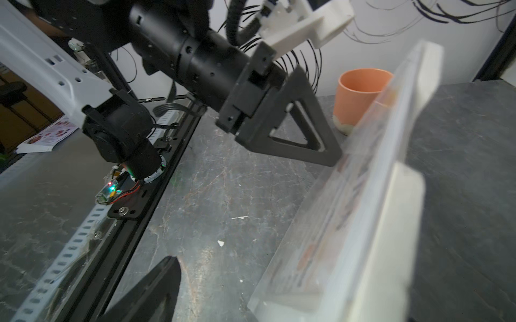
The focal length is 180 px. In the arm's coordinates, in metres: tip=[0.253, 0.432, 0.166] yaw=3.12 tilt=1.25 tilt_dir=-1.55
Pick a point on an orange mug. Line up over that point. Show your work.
Orange mug: at (362, 83)
Spot straight below the gripper: (270, 311)
Offset right in the image ≈ 0.200 m
Offset up in the image ≈ 0.311 m
Image right, in the arm's axes = (cos(yaw), sin(yaw)) = (cos(3.12), sin(3.12)) = (-1.000, 0.022)
Image up, in the arm's axes = (-sin(yaw), cos(yaw)) = (-0.022, -1.000)
Move = offset right × image right + offset up × image up = 0.200 × (-1.000, 0.022) + 0.311 × (-0.022, -1.000) = (-0.207, -0.307) m
Target = tip + move = (0.253, 0.432) + (-0.207, -0.307) = (0.046, 0.125) m
Length of the move = √((-0.207)² + (-0.307)²) = 0.370 m
Lined up before the move (within 0.02 m)? 0.370 ≥ 0.02, so no
